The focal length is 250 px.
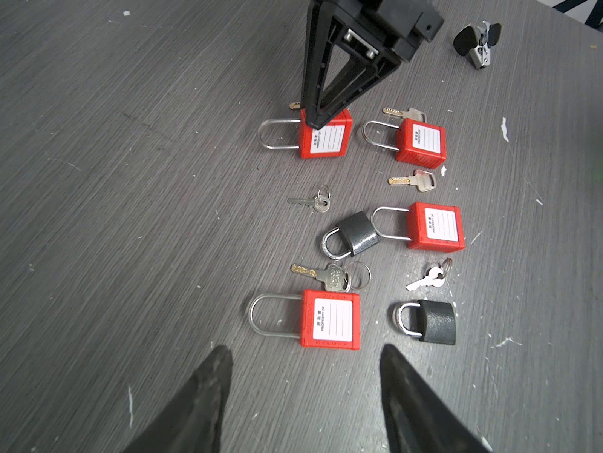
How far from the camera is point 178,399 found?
0.226 feet

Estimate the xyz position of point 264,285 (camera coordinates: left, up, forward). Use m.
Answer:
(0.031, -0.046, 0.216)

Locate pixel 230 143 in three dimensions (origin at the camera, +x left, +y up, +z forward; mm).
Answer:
(70, 78, 249)

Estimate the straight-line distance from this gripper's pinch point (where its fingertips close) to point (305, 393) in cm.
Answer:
12.6

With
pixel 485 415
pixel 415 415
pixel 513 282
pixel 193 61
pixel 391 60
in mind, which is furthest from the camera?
pixel 193 61

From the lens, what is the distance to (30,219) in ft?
0.674

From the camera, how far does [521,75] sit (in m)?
0.339

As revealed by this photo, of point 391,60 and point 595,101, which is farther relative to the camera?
point 595,101

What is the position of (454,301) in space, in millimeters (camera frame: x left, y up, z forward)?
(-142, -64, 236)

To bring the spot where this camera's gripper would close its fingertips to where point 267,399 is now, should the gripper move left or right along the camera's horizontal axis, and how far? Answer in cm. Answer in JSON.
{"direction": "left", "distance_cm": 2.5}

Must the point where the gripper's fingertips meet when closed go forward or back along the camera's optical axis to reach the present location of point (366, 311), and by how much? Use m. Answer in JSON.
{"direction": "forward", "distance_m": 0.126}

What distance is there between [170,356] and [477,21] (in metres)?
0.545

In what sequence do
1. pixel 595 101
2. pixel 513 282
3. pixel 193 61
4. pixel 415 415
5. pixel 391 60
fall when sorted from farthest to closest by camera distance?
pixel 595 101 > pixel 193 61 > pixel 513 282 > pixel 391 60 > pixel 415 415

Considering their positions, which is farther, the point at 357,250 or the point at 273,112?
the point at 273,112

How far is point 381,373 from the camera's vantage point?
9.4cm

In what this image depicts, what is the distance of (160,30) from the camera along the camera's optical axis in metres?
0.277

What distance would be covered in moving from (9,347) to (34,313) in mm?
22

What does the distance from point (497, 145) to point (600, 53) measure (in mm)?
298

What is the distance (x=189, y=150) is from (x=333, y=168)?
141 millimetres

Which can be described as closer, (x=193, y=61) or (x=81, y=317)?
(x=81, y=317)

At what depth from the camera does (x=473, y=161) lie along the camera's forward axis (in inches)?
11.21

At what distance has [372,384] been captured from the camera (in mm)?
207

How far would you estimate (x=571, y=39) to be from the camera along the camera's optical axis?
38.0 centimetres

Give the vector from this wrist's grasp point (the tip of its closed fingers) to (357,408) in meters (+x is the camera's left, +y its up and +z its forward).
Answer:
(-0.043, -0.084, 0.105)

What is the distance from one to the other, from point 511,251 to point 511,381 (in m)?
0.113

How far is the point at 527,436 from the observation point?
21.3 cm

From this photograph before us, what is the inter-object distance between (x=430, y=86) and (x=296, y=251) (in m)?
0.262
